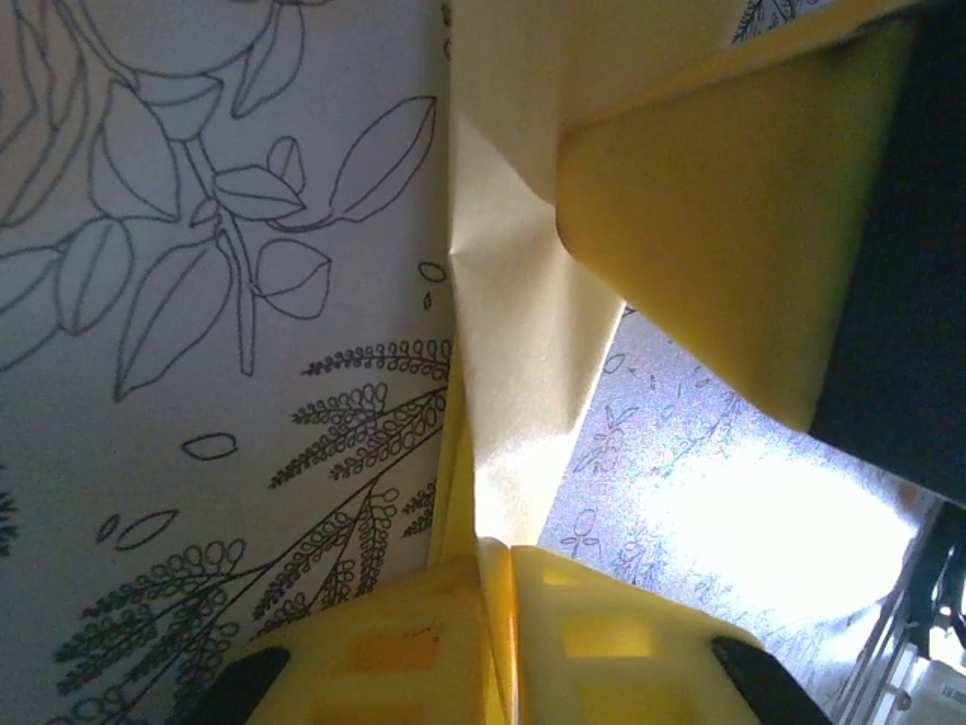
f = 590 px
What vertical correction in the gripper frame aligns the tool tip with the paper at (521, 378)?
3.0 cm up.
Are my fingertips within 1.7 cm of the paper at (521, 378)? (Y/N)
N.
